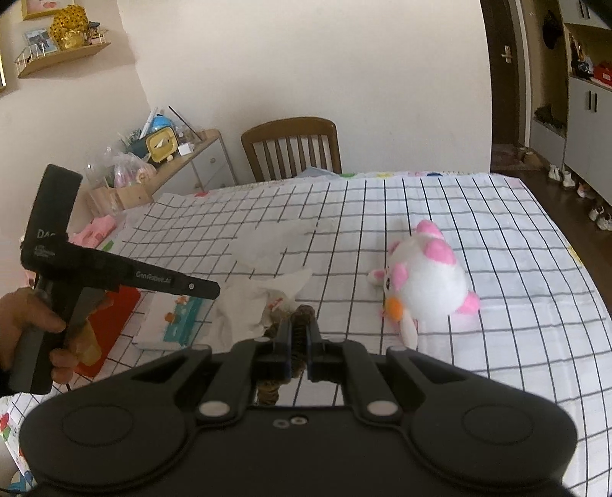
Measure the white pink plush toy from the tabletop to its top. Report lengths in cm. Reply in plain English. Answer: The white pink plush toy rises 9.5 cm from the tabletop.
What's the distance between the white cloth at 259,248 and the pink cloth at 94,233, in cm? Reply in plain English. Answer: A straight line from the white cloth at 259,248 to the pink cloth at 94,233 would be 59.6 cm long.
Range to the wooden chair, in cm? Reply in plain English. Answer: The camera is separated from the wooden chair by 121.1 cm.
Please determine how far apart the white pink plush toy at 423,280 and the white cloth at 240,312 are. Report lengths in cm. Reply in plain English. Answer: The distance of the white pink plush toy at 423,280 from the white cloth at 240,312 is about 23.2 cm.
